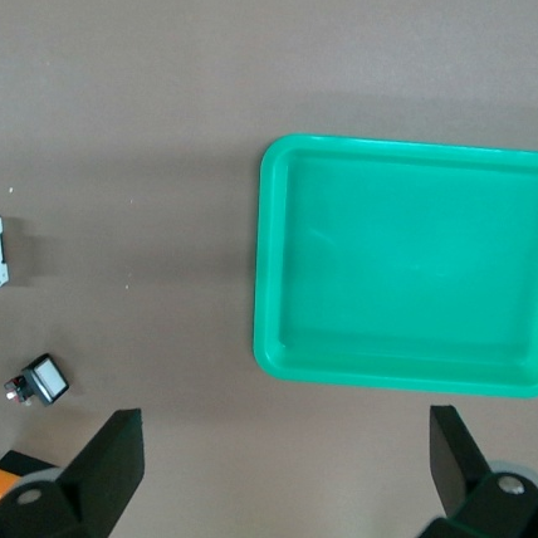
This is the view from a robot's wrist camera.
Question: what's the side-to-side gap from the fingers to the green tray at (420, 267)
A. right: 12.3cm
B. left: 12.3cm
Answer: A

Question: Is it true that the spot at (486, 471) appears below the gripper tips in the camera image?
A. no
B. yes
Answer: B

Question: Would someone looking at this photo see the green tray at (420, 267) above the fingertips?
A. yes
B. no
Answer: A

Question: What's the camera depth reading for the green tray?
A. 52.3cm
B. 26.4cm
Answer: A

